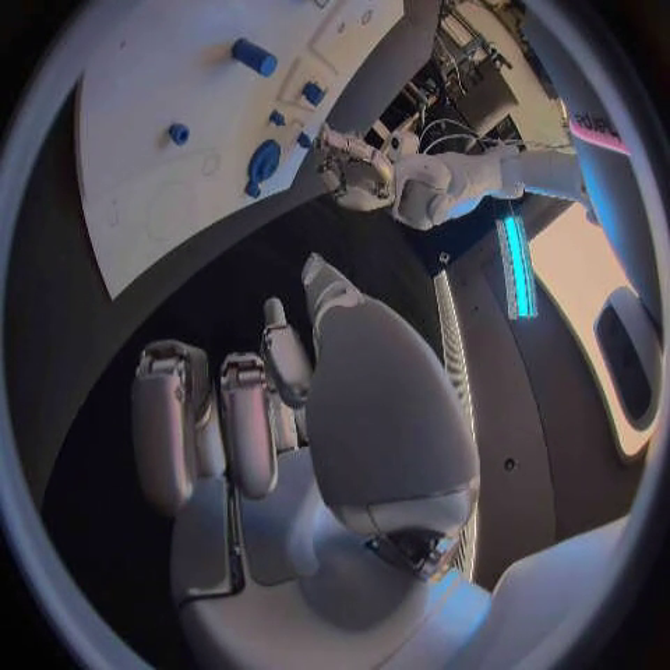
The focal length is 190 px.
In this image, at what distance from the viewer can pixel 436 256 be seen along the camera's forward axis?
238.6 cm

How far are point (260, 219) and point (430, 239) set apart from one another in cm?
262.9

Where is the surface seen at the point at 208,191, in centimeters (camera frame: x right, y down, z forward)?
(-15.3, -14.5, 18.4)

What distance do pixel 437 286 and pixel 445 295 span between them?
0.243 meters

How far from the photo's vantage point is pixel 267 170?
0.239 meters

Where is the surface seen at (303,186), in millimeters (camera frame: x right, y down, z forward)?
(-74, -344, 478)

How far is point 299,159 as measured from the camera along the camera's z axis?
330mm

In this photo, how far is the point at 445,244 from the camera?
89.83 inches

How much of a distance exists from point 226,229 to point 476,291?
2442 millimetres

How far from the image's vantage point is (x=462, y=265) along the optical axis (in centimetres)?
220.4

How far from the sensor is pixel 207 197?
18.9 cm

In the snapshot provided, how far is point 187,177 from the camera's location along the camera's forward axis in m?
0.139

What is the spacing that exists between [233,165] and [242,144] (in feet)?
0.085

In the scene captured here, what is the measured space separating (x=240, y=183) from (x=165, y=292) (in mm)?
180

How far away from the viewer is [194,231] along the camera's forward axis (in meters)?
0.208

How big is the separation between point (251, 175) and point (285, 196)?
0.692 ft

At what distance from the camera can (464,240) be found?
2192 mm

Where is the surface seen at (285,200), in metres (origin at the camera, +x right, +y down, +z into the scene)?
(-0.115, -0.283, 0.440)
